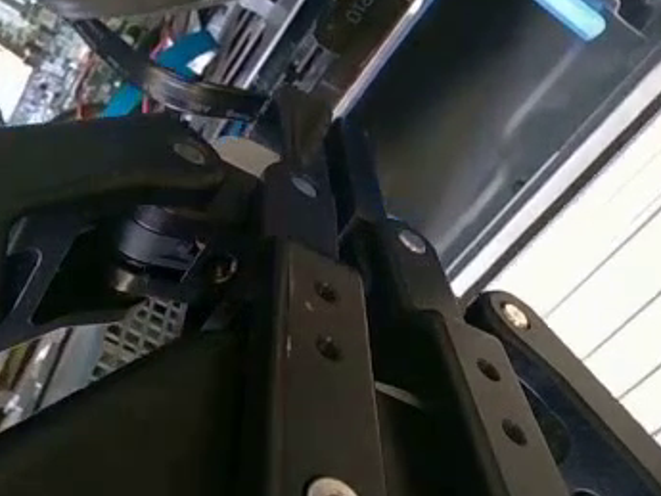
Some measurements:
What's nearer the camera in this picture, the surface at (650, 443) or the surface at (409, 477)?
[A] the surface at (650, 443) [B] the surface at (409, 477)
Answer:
B
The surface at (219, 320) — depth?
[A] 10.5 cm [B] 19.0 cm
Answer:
A
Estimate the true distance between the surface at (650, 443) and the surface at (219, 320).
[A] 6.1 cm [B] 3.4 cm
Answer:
A
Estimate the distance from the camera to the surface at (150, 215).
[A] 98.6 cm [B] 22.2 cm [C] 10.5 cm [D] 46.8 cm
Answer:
C
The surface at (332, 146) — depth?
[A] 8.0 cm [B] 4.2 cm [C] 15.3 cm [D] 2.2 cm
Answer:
C
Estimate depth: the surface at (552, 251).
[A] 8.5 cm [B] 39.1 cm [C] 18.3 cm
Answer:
B
